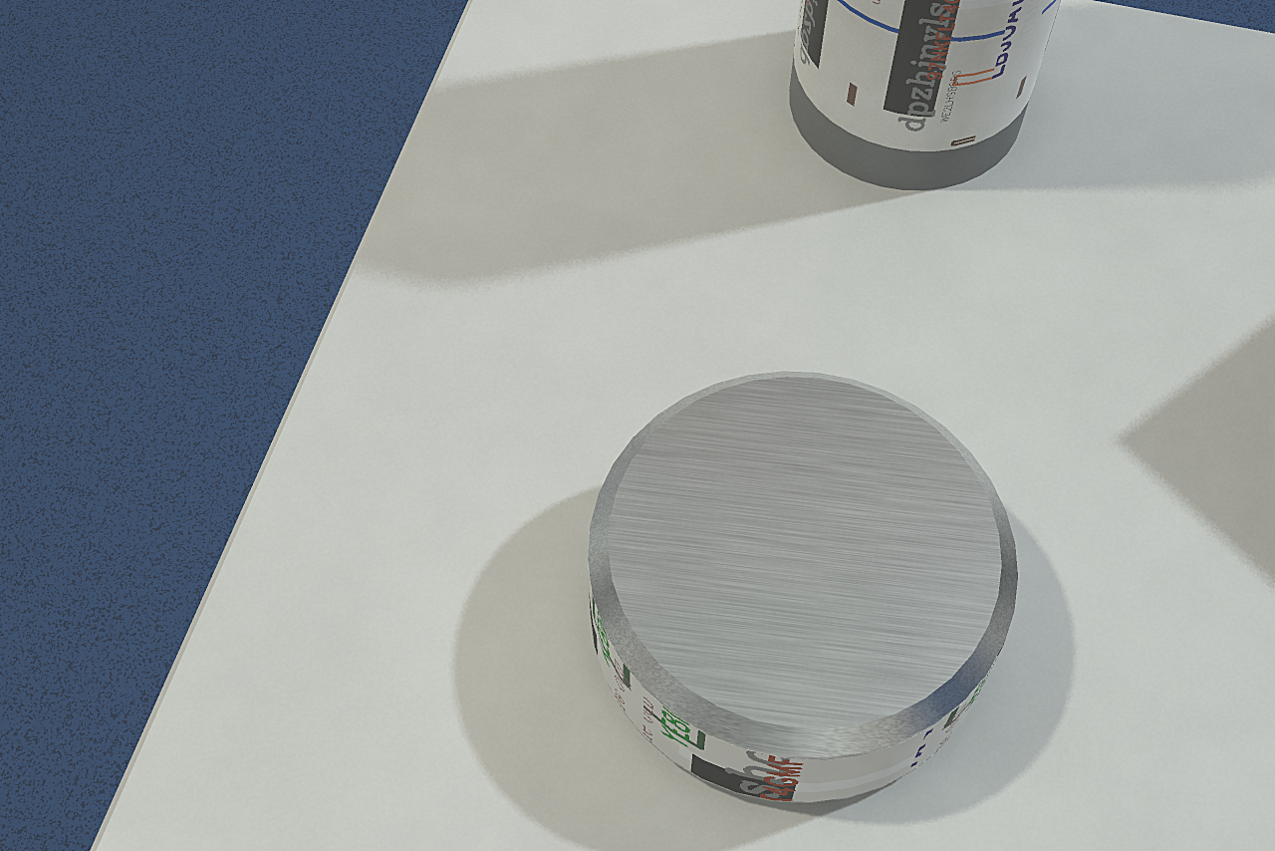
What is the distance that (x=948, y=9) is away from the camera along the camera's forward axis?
13.57 inches

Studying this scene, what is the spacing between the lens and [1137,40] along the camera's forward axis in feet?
1.395

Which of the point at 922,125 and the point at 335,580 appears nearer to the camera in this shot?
the point at 335,580

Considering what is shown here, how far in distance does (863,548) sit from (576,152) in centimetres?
14.9

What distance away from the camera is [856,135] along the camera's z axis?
1.269 feet

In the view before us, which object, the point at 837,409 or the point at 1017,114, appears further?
the point at 1017,114

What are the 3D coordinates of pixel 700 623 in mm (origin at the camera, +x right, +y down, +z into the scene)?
(12, 38, 297)

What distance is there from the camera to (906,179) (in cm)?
39.4

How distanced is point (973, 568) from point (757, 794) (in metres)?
0.062

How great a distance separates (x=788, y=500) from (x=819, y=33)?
12.6 cm

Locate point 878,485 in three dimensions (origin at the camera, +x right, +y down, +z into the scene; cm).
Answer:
(4.8, 1.2, 31.3)

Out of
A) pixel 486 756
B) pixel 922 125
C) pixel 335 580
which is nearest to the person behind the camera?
pixel 486 756

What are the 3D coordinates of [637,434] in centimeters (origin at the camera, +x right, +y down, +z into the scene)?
(0.0, 0.2, 32.3)

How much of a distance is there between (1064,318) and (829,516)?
104 mm

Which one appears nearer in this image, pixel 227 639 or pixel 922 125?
pixel 227 639

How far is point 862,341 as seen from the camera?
37.3 cm

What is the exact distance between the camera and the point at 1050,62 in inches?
16.56

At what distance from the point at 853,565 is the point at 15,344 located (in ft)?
4.114

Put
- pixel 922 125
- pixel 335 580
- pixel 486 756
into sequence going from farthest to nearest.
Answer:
pixel 922 125
pixel 335 580
pixel 486 756

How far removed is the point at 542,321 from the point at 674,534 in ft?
0.290

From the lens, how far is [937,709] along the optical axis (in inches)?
11.46

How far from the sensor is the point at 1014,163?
1.320 feet

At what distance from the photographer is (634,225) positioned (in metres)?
0.391
